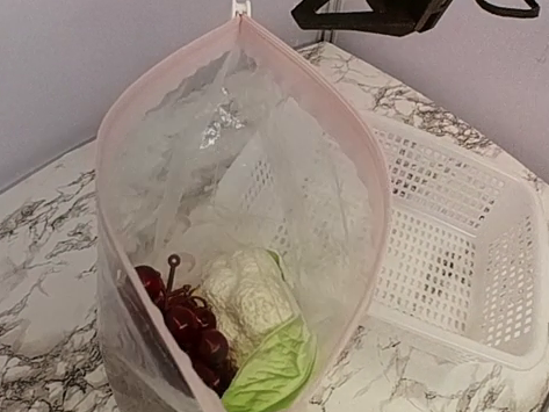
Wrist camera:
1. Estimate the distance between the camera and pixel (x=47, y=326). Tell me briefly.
In camera coordinates, pixel (x=47, y=326) has a depth of 36.5 cm.
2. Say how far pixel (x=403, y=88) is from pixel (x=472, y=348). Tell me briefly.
The Euclidean distance from pixel (x=403, y=88) to pixel (x=472, y=348) measures 58.3 cm.
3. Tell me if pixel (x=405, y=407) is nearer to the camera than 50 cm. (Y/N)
Y
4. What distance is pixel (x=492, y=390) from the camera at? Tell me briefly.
Along the camera's viewing axis, pixel (x=492, y=390) is 36.0 cm out.
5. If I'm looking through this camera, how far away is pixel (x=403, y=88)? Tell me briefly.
The scene depth at pixel (x=403, y=88) is 74.1 cm.
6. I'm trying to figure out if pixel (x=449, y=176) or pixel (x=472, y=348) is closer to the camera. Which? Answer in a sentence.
Between pixel (x=472, y=348) and pixel (x=449, y=176), the nearer to the camera turns out to be pixel (x=472, y=348).
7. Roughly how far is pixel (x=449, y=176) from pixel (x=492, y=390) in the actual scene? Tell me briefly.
distance from pixel (x=449, y=176) to pixel (x=492, y=390) is roughly 26.7 cm
